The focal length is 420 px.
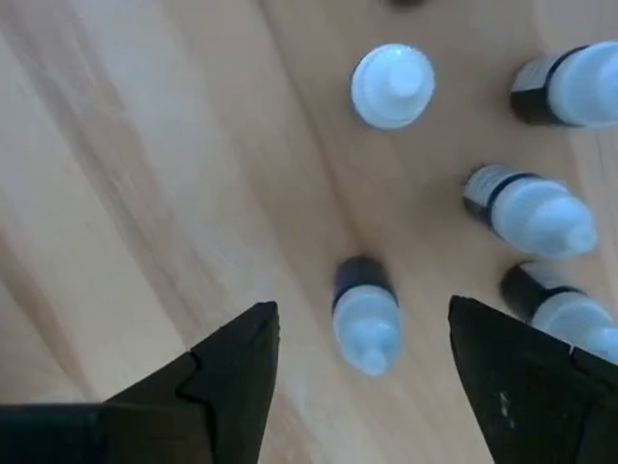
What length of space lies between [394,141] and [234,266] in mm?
64

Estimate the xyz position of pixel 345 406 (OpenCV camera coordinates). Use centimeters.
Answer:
(1.3, 6.4, 15.0)

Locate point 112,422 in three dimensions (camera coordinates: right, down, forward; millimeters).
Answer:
(-18, 17, 38)

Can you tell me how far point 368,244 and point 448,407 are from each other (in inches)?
2.72

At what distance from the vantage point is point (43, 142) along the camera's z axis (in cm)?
13.1

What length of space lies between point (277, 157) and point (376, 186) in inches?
1.24

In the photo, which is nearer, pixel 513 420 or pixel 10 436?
pixel 10 436

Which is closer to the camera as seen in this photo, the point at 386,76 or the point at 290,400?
the point at 386,76

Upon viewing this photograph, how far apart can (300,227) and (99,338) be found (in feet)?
0.272

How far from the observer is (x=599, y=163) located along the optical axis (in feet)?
0.399

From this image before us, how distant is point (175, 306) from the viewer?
5.65 inches

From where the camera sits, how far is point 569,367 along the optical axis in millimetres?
66

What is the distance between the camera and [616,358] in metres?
0.093

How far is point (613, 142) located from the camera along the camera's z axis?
0.392ft

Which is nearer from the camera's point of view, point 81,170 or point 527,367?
point 527,367

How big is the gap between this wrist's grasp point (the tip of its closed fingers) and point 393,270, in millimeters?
30

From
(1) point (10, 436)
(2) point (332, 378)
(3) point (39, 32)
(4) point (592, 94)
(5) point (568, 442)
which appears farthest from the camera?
(2) point (332, 378)

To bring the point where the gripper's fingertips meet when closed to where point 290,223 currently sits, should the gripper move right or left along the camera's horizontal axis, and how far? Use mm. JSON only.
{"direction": "left", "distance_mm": 20}

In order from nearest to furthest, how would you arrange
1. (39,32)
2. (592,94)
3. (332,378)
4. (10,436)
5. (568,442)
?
(10,436), (568,442), (592,94), (39,32), (332,378)

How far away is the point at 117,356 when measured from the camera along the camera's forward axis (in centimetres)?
15.0

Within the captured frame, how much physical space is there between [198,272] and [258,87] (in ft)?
0.204

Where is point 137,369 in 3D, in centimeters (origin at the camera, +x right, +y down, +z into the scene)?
(-6.2, 5.0, 15.1)

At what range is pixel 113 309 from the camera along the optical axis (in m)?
0.145

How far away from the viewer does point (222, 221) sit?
0.440 ft

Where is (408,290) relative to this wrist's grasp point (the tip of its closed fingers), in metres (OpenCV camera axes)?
(0.019, -0.001, 0.028)

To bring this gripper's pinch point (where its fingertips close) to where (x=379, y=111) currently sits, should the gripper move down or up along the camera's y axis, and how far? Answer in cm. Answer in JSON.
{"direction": "up", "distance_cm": 4.5}
